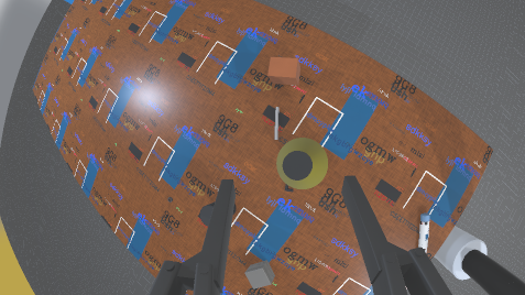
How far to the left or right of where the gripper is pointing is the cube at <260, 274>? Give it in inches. Left 1.3 in
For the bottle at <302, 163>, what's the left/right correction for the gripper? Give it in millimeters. Right 20 mm
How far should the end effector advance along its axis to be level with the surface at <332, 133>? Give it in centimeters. Approximately 25.1 cm
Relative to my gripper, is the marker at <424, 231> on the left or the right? Right
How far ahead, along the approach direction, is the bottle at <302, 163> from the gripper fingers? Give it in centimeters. Approximately 8.6 cm
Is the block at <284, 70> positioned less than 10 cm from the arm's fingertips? No
